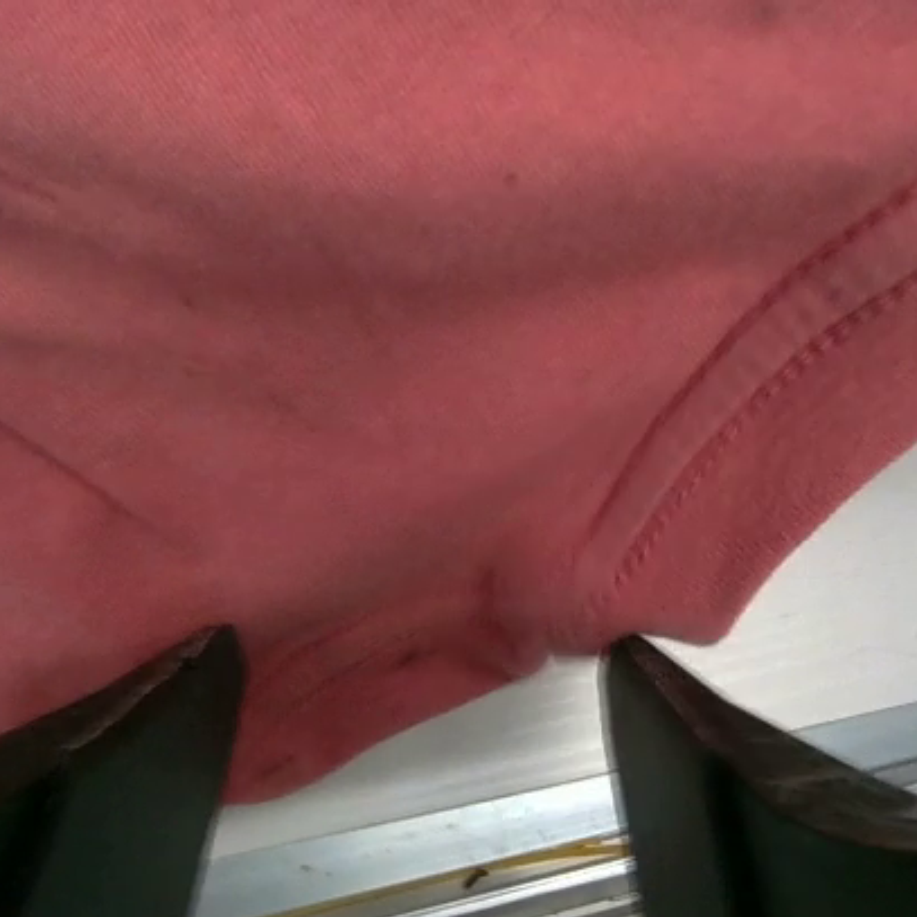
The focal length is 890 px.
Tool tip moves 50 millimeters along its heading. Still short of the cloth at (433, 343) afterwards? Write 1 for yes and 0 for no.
0
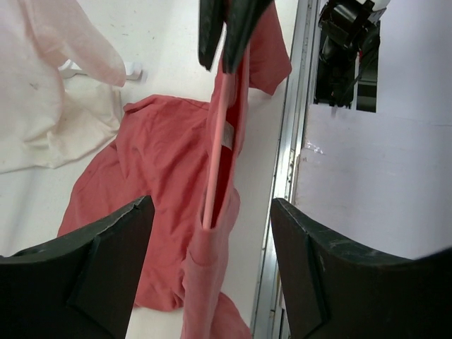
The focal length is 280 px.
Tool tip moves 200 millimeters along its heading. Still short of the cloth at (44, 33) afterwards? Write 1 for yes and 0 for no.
1
